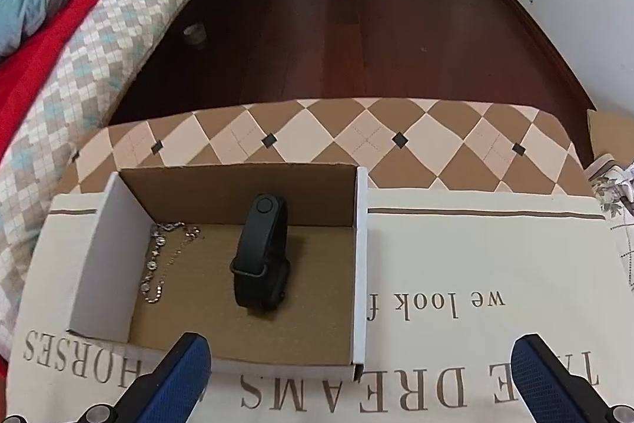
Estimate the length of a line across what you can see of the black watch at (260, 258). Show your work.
True size ≈ 7.8 cm
Edges: (260, 194), (260, 313)
Apparent size = 313 - 194 = 119 px
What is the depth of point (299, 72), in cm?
107.7
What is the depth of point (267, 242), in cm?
21.6
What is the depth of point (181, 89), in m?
1.039
